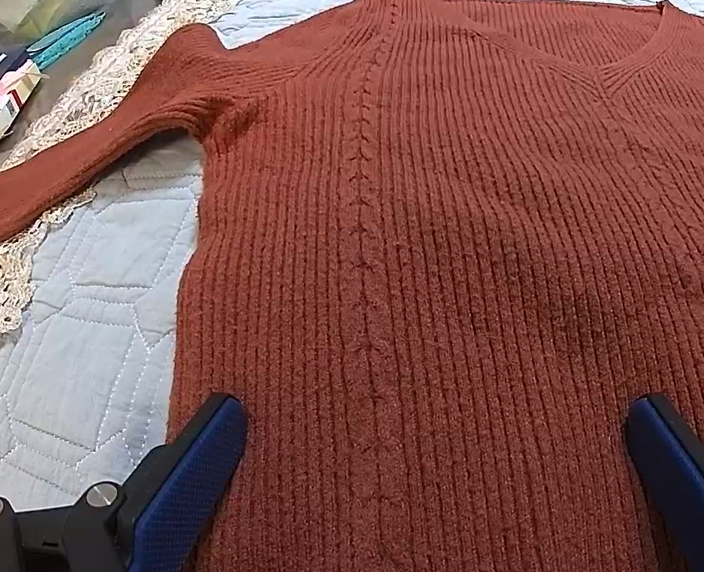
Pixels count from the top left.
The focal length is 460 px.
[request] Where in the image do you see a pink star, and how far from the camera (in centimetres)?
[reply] I don't see a pink star.
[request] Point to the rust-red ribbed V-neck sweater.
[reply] (515, 228)
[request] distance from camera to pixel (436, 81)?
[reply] 19.7 cm
